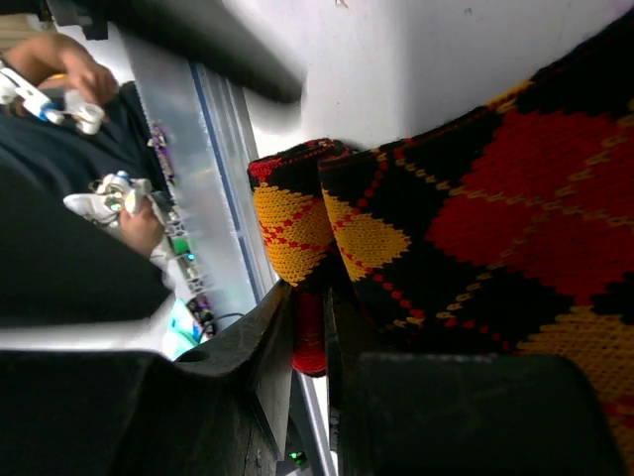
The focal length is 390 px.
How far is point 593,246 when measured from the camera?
6.1 cm

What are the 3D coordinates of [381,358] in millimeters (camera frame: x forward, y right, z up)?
(34, 5, -11)

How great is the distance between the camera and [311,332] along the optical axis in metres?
0.13

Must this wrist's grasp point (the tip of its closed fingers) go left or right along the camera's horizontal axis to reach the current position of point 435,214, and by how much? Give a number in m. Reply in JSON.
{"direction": "right", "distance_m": 0.030}

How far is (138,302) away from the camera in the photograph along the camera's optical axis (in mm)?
73

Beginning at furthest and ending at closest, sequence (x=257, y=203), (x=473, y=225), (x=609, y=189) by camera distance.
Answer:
(x=257, y=203) → (x=473, y=225) → (x=609, y=189)

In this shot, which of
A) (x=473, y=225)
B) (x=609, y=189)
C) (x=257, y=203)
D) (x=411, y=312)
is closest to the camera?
(x=609, y=189)

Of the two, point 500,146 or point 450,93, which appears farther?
point 450,93

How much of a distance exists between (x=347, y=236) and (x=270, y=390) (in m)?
0.04

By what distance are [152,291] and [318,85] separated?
97mm

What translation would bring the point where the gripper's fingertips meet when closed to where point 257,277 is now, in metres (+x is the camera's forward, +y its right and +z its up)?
(0.164, -0.049, -0.014)

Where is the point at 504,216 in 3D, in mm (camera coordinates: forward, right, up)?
(73, 34, 4)

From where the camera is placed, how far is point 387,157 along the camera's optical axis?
3.55 inches

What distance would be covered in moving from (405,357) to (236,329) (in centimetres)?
6.6

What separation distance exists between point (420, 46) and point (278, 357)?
82mm

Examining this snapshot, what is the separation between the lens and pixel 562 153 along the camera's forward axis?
0.198ft

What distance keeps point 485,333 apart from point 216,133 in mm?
242

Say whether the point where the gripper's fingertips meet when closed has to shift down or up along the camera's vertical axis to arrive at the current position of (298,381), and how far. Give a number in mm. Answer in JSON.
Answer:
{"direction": "down", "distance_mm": 96}

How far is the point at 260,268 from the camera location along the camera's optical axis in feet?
1.00

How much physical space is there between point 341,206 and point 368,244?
0.01 metres

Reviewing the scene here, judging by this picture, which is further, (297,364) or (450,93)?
(297,364)

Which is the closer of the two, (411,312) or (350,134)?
(411,312)

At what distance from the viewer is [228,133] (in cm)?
25.3

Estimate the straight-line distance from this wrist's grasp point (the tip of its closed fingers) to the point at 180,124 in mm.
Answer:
314

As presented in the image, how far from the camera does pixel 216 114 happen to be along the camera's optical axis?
26.1cm

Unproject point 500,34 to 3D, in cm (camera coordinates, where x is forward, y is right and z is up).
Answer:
(7.5, 3.4, 3.9)

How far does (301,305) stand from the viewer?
0.13 meters
